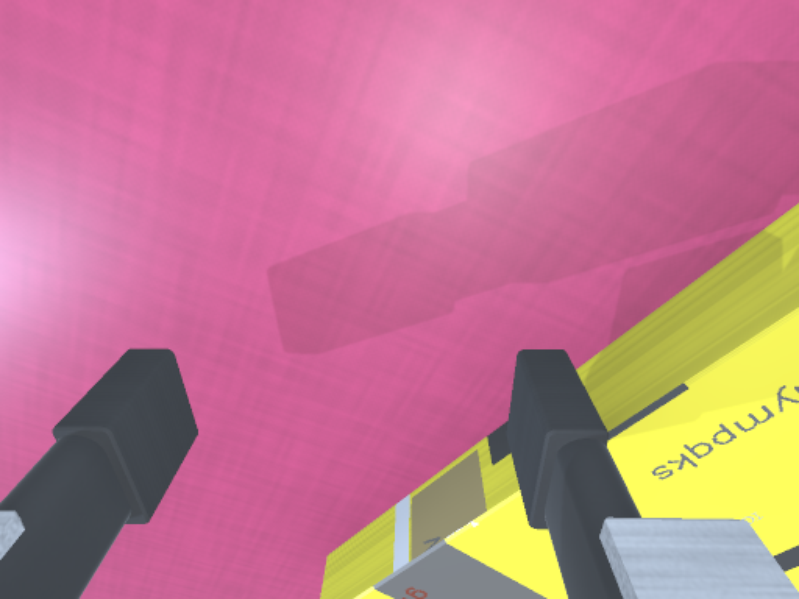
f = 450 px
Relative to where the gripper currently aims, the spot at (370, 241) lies 5 mm to the right and 31 mm up.
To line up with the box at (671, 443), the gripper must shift right.
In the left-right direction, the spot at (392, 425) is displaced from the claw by 10 mm to the right.
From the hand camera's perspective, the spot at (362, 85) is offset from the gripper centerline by 66 mm up.
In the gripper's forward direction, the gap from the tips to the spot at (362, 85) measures 18 mm.
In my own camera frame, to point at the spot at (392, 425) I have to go down.
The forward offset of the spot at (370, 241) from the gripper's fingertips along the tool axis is 19 mm.
